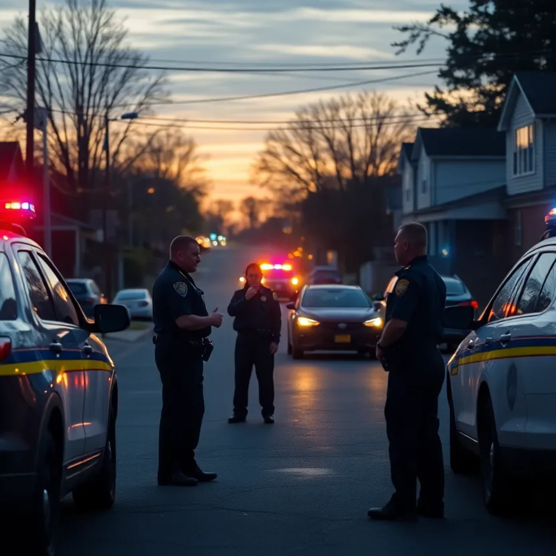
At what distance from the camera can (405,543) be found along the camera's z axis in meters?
7.18

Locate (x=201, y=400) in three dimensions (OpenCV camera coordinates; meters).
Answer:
(-0.63, 1.02, 9.44)

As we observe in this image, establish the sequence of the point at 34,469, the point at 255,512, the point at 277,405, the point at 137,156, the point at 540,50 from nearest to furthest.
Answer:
the point at 34,469
the point at 255,512
the point at 277,405
the point at 540,50
the point at 137,156

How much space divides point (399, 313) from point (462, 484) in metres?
2.49

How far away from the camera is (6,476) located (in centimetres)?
564

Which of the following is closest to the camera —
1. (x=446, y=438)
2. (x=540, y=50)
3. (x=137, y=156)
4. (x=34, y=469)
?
(x=34, y=469)

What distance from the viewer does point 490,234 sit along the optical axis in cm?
4706

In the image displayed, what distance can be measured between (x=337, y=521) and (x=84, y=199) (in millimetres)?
60281

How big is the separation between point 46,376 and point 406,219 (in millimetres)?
53180

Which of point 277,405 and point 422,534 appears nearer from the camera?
point 422,534

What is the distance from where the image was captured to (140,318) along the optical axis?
44.0 metres

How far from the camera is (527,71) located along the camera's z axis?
53.7 meters

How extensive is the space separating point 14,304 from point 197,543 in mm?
2114

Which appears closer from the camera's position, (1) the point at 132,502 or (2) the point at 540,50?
(1) the point at 132,502

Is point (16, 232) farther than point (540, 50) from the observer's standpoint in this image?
No

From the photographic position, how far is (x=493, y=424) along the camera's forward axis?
7.71m

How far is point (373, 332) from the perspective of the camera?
2338 centimetres

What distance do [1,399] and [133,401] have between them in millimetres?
11224

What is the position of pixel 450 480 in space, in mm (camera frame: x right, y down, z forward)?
(1460, 1714, 9641)

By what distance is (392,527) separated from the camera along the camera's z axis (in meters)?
7.64

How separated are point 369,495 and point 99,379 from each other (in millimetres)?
2370

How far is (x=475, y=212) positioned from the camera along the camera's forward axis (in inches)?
1743

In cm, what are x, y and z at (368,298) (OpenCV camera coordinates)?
(202, 45, 2538)
